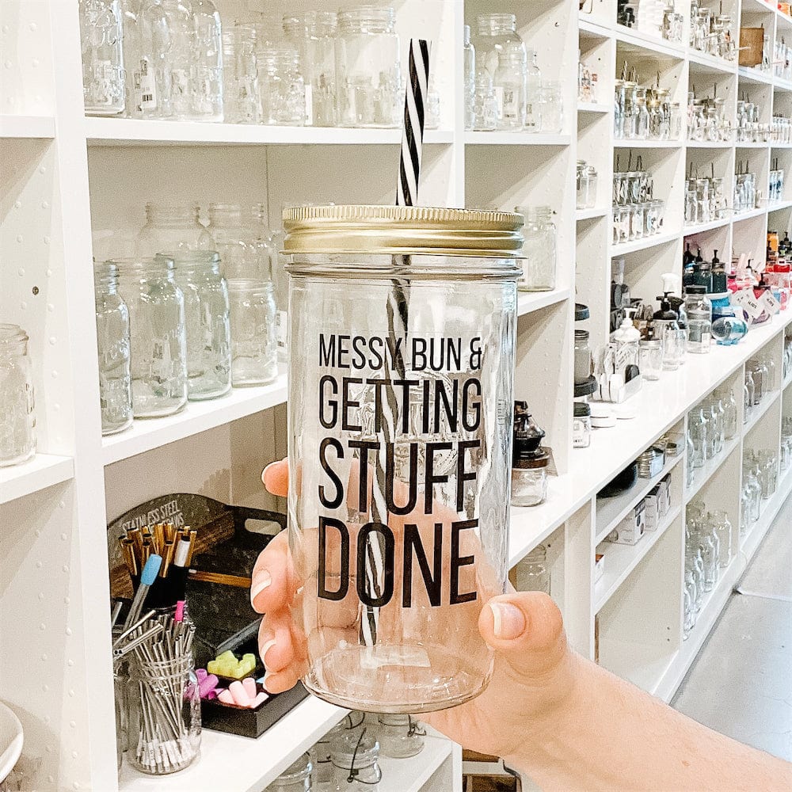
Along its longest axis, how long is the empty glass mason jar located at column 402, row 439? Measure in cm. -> Estimated 18.6 centimeters.
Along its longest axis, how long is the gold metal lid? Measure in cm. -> Estimated 8.3 centimeters.
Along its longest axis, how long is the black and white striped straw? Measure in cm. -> Estimated 22.4 centimeters.
